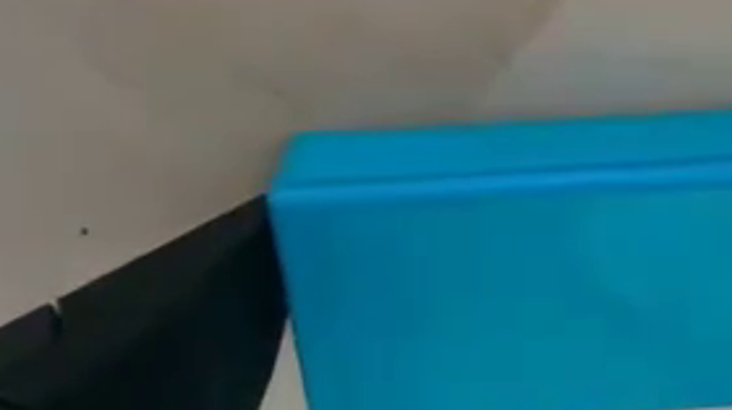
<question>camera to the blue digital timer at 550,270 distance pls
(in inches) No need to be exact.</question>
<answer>approx. 4 inches</answer>
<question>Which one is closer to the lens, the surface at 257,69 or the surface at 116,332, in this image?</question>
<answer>the surface at 116,332</answer>
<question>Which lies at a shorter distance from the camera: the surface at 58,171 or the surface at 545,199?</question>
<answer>the surface at 545,199</answer>
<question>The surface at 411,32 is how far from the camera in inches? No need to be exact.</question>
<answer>approx. 4 inches</answer>
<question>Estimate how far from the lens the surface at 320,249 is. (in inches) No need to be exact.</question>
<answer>approx. 4 inches</answer>
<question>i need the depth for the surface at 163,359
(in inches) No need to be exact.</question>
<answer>approx. 3 inches</answer>
